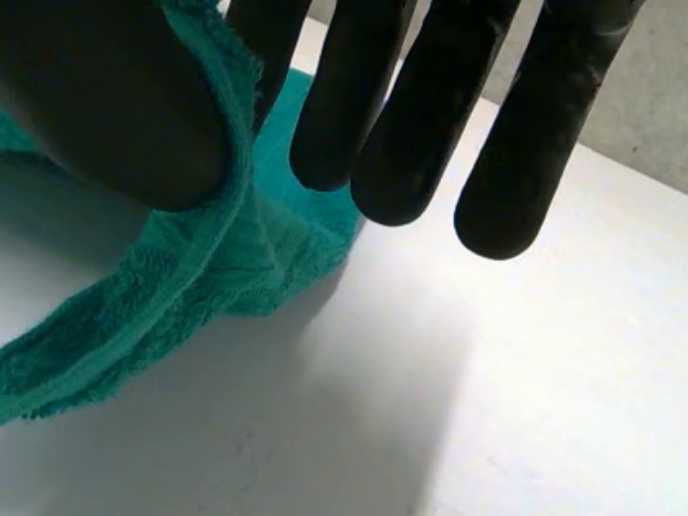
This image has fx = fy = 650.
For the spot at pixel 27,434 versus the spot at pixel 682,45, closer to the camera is the spot at pixel 27,434.
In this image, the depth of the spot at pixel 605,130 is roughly 64.4 cm.
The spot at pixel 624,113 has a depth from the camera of 63.3 cm.
